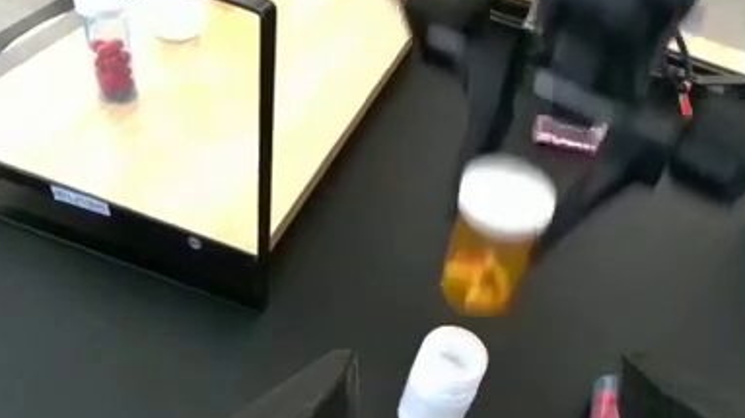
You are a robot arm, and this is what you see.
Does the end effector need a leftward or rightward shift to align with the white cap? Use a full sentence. The side of the gripper that the white cap is on is the right.
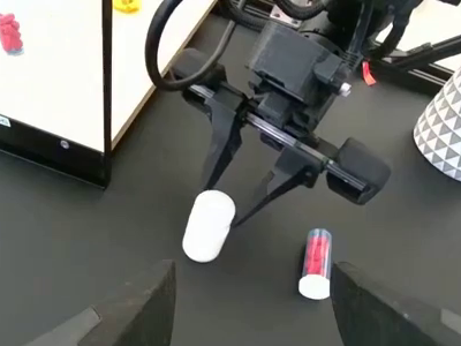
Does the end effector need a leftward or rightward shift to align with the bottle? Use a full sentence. The side of the gripper that the bottle is on is the left.
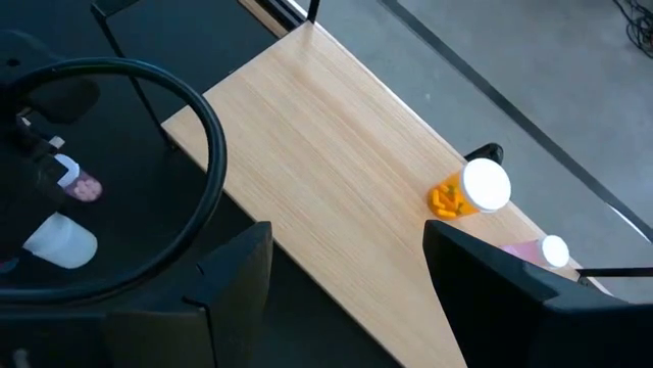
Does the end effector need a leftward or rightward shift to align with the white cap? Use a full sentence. The side of the gripper that the white cap is on is the right.
